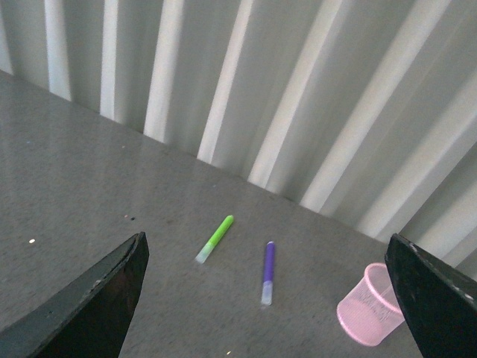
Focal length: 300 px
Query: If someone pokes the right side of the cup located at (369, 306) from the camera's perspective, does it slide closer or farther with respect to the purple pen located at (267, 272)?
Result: closer
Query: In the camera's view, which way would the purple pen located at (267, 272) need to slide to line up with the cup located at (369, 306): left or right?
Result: right
